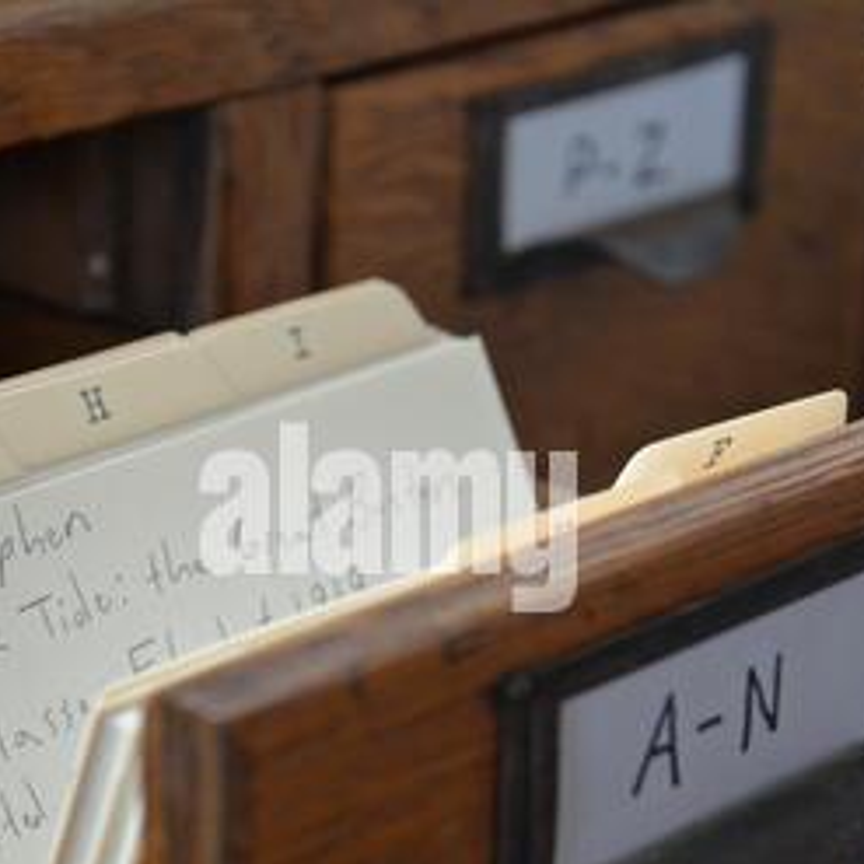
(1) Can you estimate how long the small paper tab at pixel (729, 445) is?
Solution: roughly 0.036 metres
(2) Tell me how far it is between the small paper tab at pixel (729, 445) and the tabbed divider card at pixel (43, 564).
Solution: roughly 0.116 metres
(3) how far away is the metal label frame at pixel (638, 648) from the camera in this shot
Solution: roughly 0.624 metres
